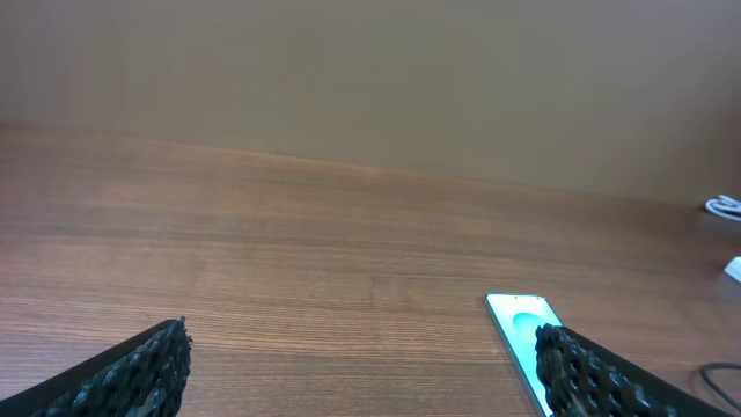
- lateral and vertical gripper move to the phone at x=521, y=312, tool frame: 151 mm right; 185 mm down.
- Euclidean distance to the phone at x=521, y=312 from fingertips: 325 mm.
